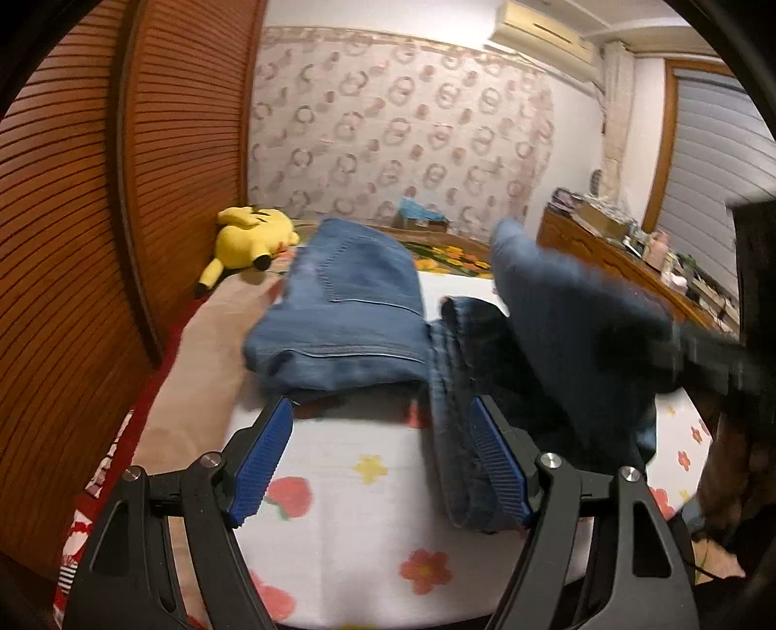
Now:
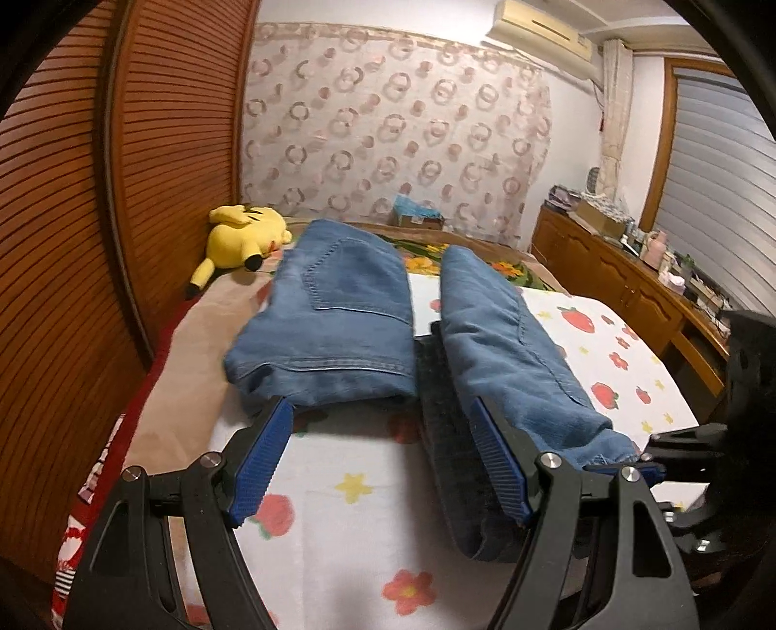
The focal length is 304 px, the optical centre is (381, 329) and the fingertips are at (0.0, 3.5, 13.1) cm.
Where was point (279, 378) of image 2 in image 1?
[298, 364]
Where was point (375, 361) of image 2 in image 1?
[391, 348]
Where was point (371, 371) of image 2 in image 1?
[387, 357]
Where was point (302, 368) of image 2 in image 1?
[321, 354]
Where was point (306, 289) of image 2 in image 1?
[320, 283]
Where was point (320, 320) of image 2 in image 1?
[336, 311]
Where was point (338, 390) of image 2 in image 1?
[356, 375]
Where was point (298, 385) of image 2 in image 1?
[316, 370]
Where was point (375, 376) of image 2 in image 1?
[391, 362]
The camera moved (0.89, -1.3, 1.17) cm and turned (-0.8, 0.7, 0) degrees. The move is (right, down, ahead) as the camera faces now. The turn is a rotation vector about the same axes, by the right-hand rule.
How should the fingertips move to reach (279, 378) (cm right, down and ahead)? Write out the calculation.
Same point in image 1: (298, 364)
Lens distortion: too large to triangulate
Depth by eye: about 21.7 cm
Right of the camera: about -7.6 cm
Down from the camera: about 3.7 cm
From the fingertips = (right, down, depth) - fingertips = (-7.6, 3.7, 21.7) - (0.0, 3.5, 13.1) = (-7.6, 0.2, 8.6) cm
Would closing now pinch that exact spot? no
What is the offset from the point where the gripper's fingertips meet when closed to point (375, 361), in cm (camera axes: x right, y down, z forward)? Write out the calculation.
Same point in image 1: (391, 348)
Lens distortion: small
Without the rotation = (391, 348) rotated by (0.8, -0.7, 0) degrees = (387, 344)
Parallax in y = 344 - 361 = -17 px
Pixels from centre = 344 - 329 = 15 px
Depth = (focal length * move down - pixels from centre * move ahead) / parallax = (304 * (-1.3) - 15 * 1.17) / (-17) = (-395.2 - 17.55) / (-17) = -412.75 / (-17) = 24.3 cm
Right of the camera = (x - centre x) * depth / focal length = (375 - 381) * 24.3 / 304 = -0.5 cm
Down from the camera = (y - centre y) * depth / focal length = (361 - 329) * 24.3 / 304 = 2.6 cm
From the fingertips = (right, down, depth) - fingertips = (-0.5, 2.6, 24.3) - (0.0, 3.5, 13.1) = (-0.5, -0.9, 11.2) cm
Would closing now pinch that exact spot? no
